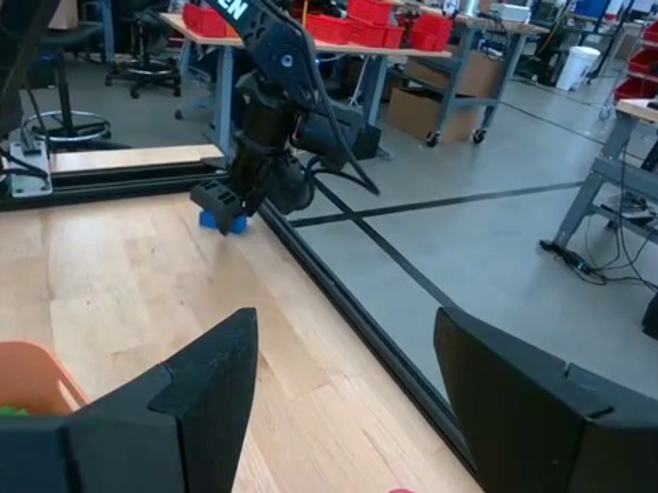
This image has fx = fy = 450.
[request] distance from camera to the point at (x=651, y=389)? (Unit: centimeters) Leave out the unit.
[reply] 174.1
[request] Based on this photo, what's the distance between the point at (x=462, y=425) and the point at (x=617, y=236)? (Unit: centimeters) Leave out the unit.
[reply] 308.0
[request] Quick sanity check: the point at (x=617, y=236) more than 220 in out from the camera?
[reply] No.
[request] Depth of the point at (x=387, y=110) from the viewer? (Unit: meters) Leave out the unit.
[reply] 3.789
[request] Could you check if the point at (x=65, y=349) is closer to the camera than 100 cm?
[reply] Yes.
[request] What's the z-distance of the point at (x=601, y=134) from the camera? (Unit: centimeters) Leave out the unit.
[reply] 473.2
